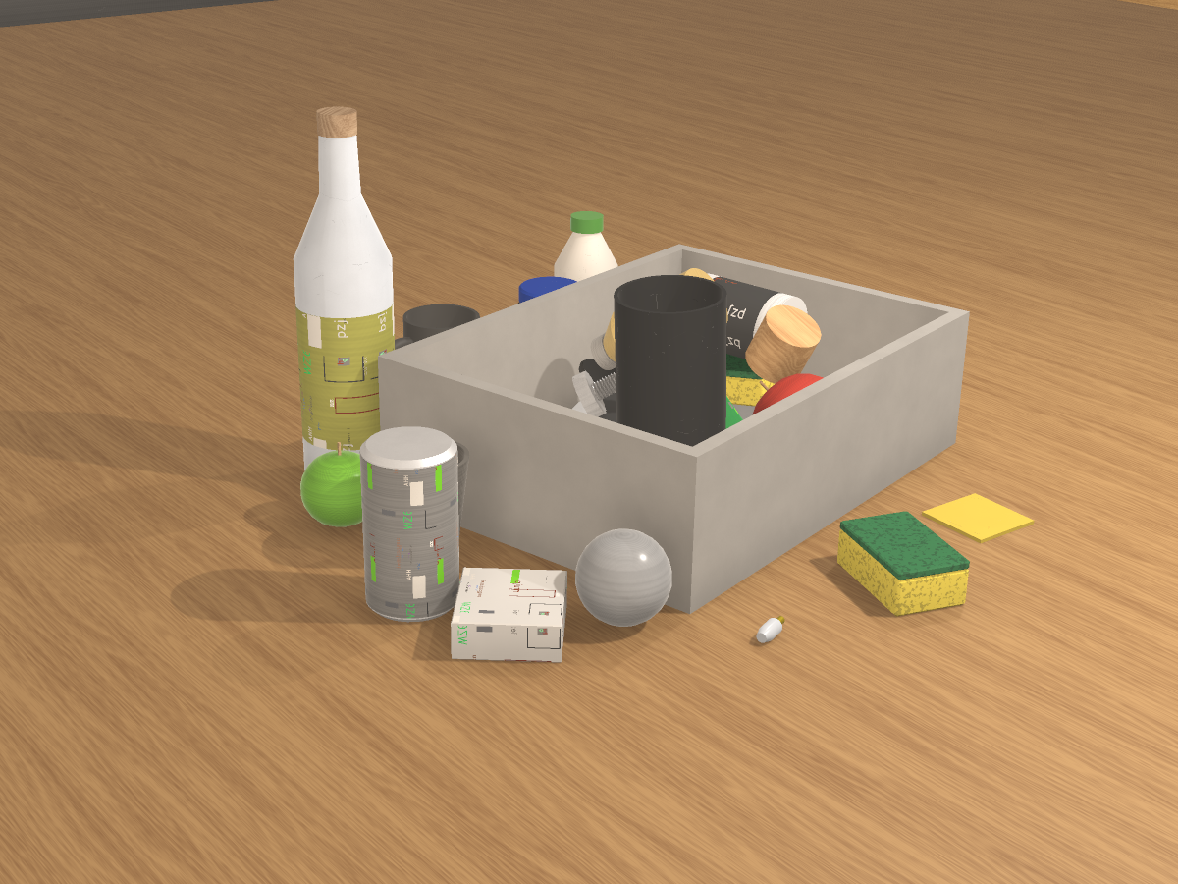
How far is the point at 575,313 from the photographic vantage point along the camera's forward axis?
149.5 centimetres

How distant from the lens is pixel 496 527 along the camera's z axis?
4.273ft

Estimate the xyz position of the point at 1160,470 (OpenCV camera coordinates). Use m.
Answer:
(0.481, 0.024, 1.447)

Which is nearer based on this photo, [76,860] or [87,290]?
[76,860]

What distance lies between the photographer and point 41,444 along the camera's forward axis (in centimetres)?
146.1

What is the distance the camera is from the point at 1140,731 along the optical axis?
42.34 inches

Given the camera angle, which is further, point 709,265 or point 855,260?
point 855,260

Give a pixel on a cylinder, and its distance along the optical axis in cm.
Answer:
(782, 343), 136.2 cm

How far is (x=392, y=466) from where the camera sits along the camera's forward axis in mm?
1140

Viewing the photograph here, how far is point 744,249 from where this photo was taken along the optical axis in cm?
201.9

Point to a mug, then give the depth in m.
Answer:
(671, 357), 1.251 m

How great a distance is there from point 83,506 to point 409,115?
4.650 feet

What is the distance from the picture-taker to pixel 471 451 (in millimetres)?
1294

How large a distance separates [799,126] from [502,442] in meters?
1.487

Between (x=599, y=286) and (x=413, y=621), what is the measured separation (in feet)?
1.432

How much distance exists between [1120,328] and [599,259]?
1.915 ft

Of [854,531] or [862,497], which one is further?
[862,497]

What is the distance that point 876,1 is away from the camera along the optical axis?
148.22 inches

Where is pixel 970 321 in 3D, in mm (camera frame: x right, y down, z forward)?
(397, -125, 1794)
